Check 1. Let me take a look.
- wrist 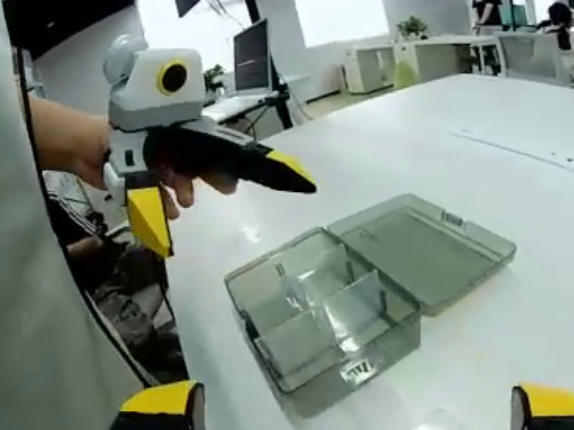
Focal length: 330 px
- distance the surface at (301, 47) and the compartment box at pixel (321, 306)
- approximately 4.938 m
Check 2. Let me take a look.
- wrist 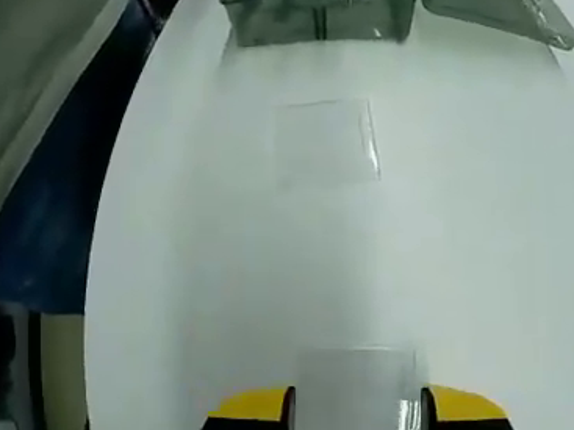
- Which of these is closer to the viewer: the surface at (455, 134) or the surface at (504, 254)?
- the surface at (504, 254)
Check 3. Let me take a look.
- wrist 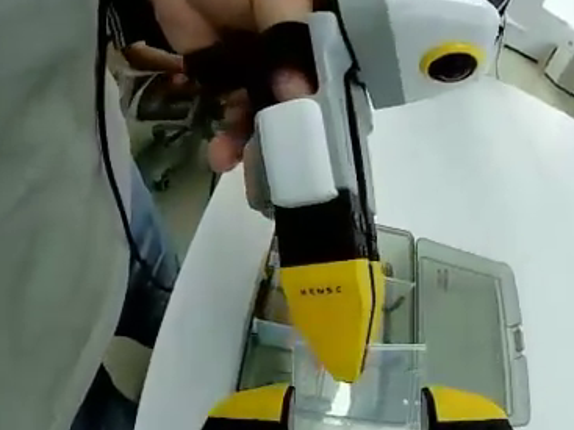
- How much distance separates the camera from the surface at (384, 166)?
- approximately 0.394 m
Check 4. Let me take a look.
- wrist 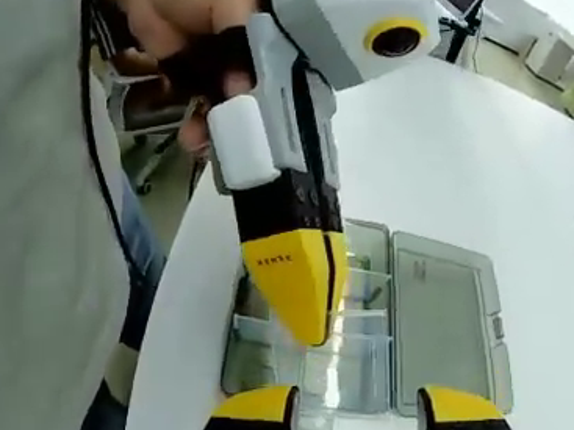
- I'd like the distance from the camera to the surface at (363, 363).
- approximately 0.230 m
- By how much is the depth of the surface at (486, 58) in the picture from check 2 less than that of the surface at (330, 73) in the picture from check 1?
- 4.561 m
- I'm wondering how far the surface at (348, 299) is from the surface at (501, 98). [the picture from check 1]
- approximately 0.831 m
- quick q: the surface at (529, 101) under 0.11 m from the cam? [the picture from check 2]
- no
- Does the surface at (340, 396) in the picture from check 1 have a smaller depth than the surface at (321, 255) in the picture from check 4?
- no
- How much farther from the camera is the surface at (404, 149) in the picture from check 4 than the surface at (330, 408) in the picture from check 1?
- 0.222 m
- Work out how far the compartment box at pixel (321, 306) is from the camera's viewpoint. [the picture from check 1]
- approximately 0.246 m
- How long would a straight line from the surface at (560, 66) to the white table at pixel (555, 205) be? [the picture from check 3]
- approximately 4.409 m
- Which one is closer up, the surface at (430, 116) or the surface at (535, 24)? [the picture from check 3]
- the surface at (430, 116)
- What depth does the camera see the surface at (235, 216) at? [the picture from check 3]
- approximately 0.328 m
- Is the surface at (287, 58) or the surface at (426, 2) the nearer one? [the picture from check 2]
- the surface at (426, 2)
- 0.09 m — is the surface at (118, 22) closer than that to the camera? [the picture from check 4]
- no
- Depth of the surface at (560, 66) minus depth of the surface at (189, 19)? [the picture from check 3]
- approximately 2.758 m
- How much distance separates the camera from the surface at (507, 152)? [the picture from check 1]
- approximately 0.460 m
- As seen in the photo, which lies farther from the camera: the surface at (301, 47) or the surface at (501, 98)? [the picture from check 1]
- the surface at (301, 47)
